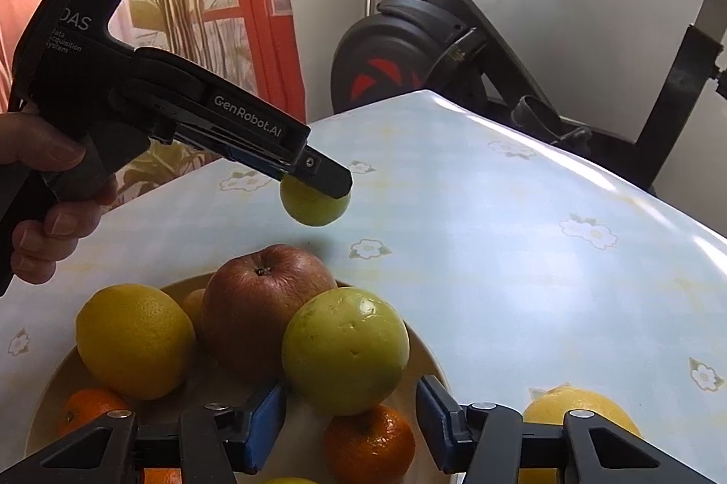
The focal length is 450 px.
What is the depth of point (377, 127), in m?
0.44
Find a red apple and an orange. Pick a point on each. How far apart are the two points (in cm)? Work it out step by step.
Red apple: pixel (252, 296), depth ≈ 18.0 cm
Orange: pixel (369, 447), depth ≈ 15.7 cm
Gap across the image ≈ 7.3 cm
Depth gap = 18.0 - 15.7 = 2.3 cm
Distance = sqrt(gap across the image^2 + depth gap^2) = sqrt(7.3^2 + 2.3^2) = 7.7 cm
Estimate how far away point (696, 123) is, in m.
0.70
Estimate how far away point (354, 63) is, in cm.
98.8
